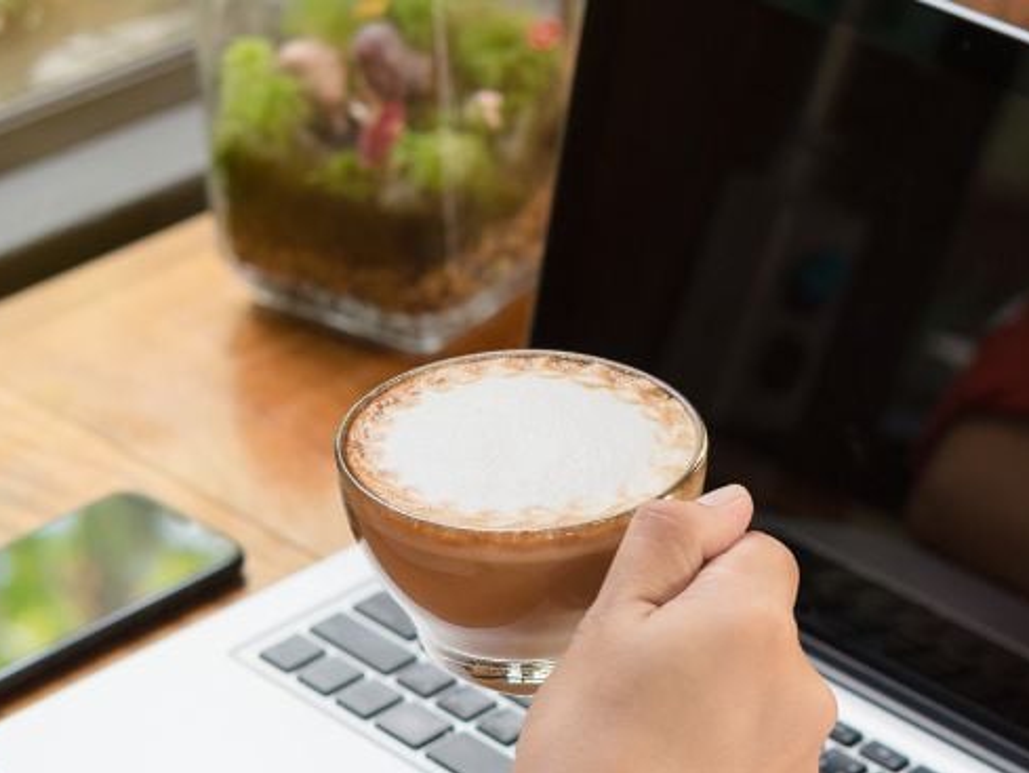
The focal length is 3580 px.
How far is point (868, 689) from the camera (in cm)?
112.3
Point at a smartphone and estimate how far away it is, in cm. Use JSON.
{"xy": [22, 613], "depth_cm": 115.6}
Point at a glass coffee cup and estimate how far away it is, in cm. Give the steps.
Pixel: (508, 498)
Edge pixels: (392, 588), (659, 380)
Apparent size = √((659 - 392)² + (588 - 380)²) = 338 px
True size ≈ 8.8 cm
Depth = focal length · true size / apparent size = 3580 · 8.8 / 338 = 93.2 cm
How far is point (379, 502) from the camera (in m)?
0.910
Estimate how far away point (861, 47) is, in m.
1.109
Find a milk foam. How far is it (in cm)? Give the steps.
Pixel: (520, 441)
Edge pixels: (348, 445), (697, 437)
Apparent size = √((697 - 348)² + (445 - 437)²) = 349 px
True size ≈ 9.1 cm
Depth = focal length · true size / apparent size = 3580 · 9.1 / 349 = 93.3 cm
